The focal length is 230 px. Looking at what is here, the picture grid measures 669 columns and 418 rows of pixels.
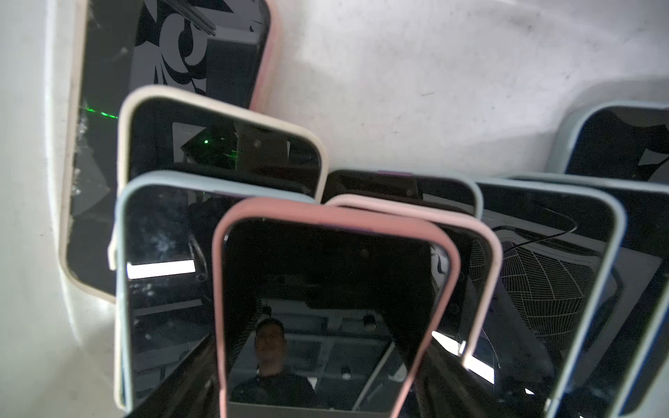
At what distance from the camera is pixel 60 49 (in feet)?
0.36

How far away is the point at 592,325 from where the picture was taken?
104mm

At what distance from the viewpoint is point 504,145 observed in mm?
112

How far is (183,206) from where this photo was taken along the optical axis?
7.6 cm

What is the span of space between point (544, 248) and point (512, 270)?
15 mm

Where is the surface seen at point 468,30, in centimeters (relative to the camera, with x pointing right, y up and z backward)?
(6.1, 7.2, -10.1)

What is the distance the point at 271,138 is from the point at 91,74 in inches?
3.07

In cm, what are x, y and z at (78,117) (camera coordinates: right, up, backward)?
(-10.2, 3.5, -9.6)

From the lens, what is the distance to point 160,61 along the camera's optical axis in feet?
0.30

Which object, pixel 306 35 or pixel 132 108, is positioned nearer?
pixel 132 108

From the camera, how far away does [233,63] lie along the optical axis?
0.310ft

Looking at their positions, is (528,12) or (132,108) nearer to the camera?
(132,108)

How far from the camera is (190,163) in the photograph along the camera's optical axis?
0.274 feet

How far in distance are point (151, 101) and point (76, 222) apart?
7.1 centimetres

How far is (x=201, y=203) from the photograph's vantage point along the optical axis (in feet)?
0.25

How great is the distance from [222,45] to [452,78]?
9.9 cm
